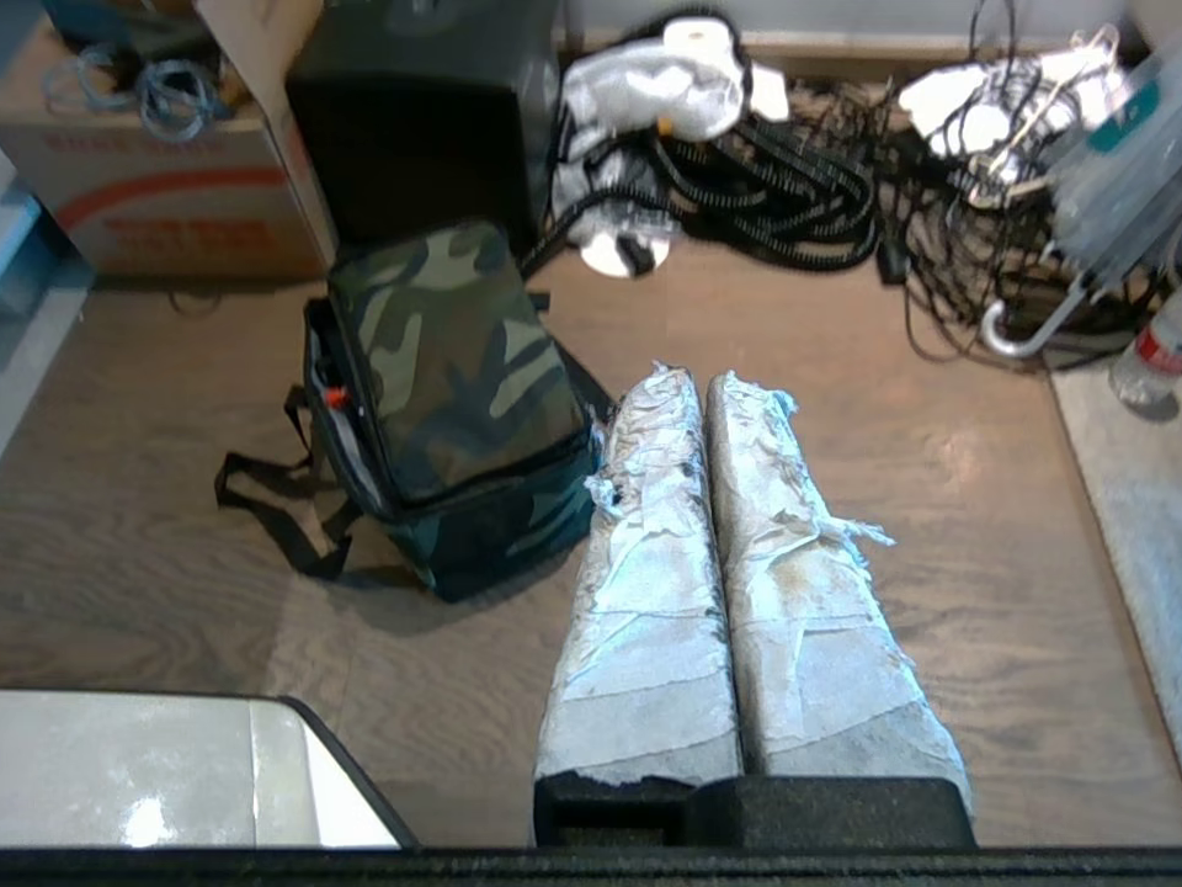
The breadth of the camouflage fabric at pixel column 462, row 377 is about 17.0 cm.
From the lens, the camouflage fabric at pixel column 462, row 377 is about 71.7 cm away.
